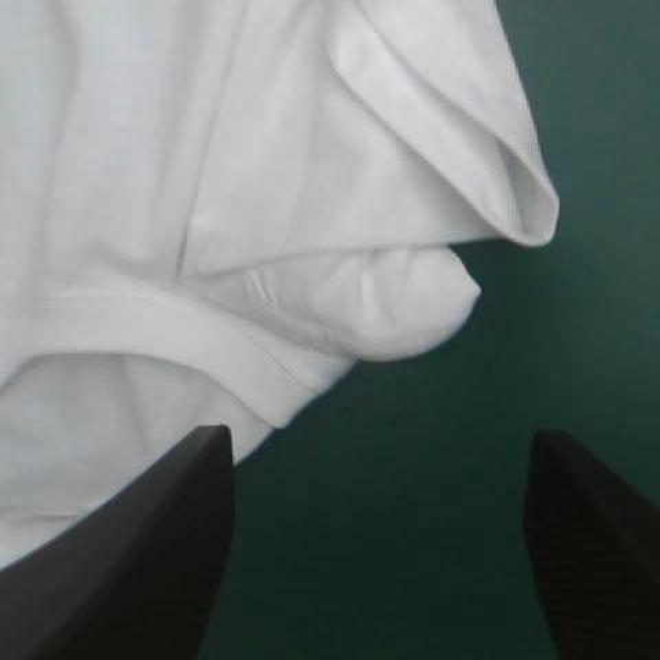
Is the T-shirt at (388, 301) still farther away than 20 cm along the line the tool tip is pointing? Write 1 for yes and 0 for no.
0

If the jaws kept going straight ahead, would they pass within 3 cm of the T-shirt at (388, 301)? Write 1 for yes and 0 for no.
1

